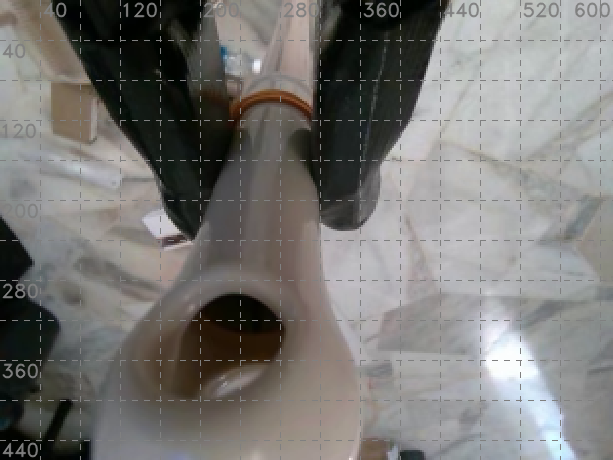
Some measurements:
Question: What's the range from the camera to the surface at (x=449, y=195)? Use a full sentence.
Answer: From the lens, the surface at (x=449, y=195) is about 100.2 cm away.

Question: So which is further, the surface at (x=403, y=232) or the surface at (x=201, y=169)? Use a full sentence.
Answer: In terms of distance to the camera, between the surface at (x=403, y=232) and the surface at (x=201, y=169) the larger belongs to the surface at (x=403, y=232).

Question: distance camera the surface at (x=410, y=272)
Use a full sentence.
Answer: From where the picture was taken, the surface at (x=410, y=272) is about 116.1 cm away.

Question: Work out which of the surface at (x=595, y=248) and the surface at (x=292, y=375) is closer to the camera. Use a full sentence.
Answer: Looking at the surface at (x=595, y=248) and the surface at (x=292, y=375), what sits nearer the lens is the surface at (x=292, y=375).

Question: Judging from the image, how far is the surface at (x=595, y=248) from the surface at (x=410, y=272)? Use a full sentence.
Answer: Going straight from the surface at (x=595, y=248) to the surface at (x=410, y=272) covers 52.8 cm.

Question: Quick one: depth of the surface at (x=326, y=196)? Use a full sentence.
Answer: The surface at (x=326, y=196) sits 7.6 cm from the camera.

